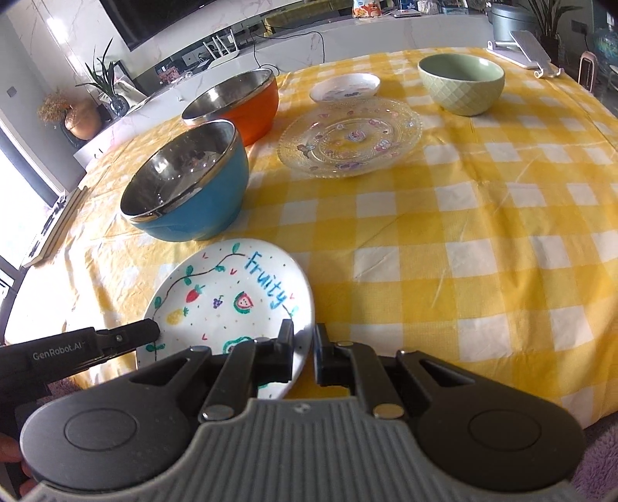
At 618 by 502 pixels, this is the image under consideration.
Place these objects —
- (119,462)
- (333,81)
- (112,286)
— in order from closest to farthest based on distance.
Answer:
(119,462), (112,286), (333,81)

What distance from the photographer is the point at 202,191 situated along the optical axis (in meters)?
0.190

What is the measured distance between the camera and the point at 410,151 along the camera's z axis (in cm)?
23.4

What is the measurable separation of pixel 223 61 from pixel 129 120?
0.802 meters

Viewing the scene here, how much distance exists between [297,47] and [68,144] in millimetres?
2034

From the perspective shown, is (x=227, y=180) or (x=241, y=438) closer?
(x=241, y=438)

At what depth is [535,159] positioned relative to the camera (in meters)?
0.184

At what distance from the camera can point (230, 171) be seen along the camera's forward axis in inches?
8.00

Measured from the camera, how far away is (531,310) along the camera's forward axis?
12.9cm

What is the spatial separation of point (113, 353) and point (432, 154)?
28.2 centimetres

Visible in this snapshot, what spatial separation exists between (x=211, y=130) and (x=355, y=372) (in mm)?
251

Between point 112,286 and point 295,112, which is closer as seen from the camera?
point 112,286

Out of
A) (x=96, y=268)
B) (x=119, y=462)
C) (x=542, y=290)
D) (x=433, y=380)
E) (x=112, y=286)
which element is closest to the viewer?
(x=119, y=462)

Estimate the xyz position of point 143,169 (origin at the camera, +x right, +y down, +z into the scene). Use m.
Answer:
(-0.160, -0.090, 0.248)

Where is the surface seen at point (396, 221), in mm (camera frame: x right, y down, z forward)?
(65, -27, 197)

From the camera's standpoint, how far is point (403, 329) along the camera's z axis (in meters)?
0.153

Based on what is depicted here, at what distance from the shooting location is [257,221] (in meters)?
0.243

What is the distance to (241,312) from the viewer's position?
7.32 inches

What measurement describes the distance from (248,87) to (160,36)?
170.8 cm

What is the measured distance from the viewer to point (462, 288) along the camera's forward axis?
6.05 inches

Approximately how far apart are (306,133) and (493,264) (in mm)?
228

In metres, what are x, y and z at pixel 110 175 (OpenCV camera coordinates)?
(-0.416, -0.181, 0.500)

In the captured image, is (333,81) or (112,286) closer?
(112,286)
